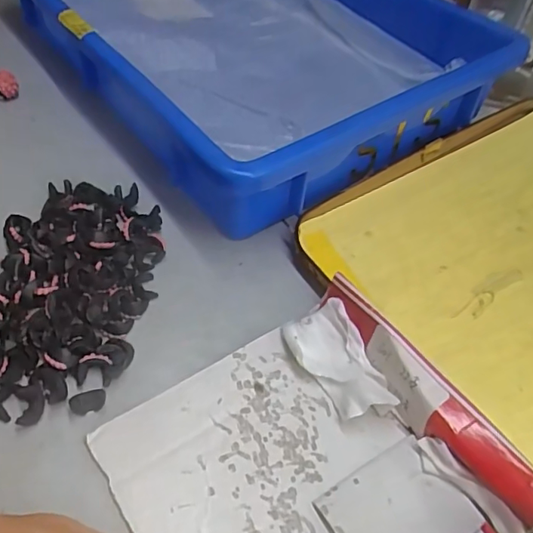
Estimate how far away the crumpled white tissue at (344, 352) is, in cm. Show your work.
Endpoints: (320, 306), (382, 413)
Real size ~ 5.6 cm
Apparent size = sqrt((382 - 320)**2 + (413 - 306)**2) = 124 px
Focal length ~ 520 px
Distance from the camera = focal length * real size / apparent size = 520 * 5.6 / 124 = 23.5 cm
